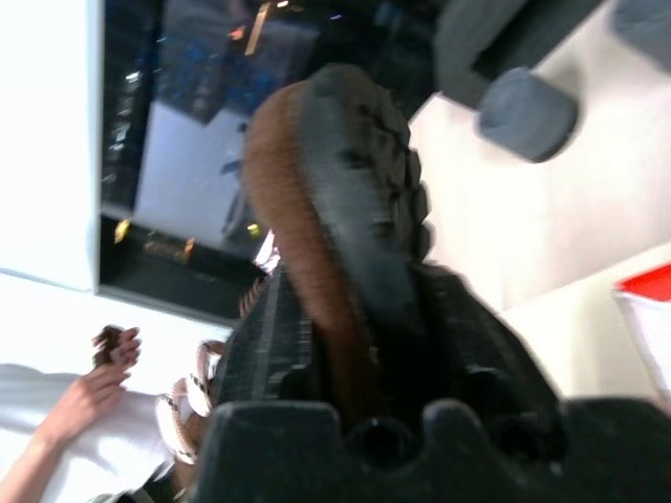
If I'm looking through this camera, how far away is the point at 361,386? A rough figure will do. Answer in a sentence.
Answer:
It's roughly 7 cm from the lens.
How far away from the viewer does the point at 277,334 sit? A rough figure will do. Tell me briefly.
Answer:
About 7 cm.
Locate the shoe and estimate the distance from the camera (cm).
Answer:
314,210, 7 cm
